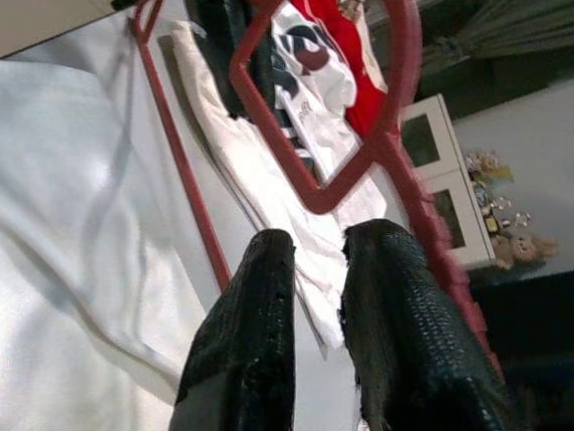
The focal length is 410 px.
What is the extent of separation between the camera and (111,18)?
0.810ft

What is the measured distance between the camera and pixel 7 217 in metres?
0.15

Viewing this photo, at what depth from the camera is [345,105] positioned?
24.98 inches

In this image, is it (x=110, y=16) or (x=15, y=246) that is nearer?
(x=15, y=246)

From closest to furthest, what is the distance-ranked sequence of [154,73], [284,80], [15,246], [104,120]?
[15,246] < [104,120] < [154,73] < [284,80]

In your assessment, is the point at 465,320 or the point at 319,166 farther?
the point at 319,166

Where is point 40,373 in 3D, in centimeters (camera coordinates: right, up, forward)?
(-8.7, -5.6, 14.7)

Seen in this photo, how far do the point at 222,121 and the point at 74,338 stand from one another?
0.19m

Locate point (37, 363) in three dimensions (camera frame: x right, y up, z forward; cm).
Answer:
(-8.8, -5.2, 14.7)

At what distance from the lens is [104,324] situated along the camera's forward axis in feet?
0.61

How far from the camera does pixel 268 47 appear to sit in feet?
0.57

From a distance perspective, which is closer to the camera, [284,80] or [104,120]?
[104,120]

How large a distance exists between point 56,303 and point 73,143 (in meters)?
0.08

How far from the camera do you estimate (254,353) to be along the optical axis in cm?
6.1

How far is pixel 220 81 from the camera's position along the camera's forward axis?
17.2cm

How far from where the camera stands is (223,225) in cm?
29.9

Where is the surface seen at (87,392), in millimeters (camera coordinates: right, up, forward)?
(-79, -70, 165)

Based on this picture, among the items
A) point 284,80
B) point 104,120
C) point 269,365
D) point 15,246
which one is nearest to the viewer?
point 269,365

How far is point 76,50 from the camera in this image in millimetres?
216

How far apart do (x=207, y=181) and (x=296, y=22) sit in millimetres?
364

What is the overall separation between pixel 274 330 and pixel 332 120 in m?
0.58

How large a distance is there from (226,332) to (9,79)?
0.16m

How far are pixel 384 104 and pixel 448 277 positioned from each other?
43 millimetres
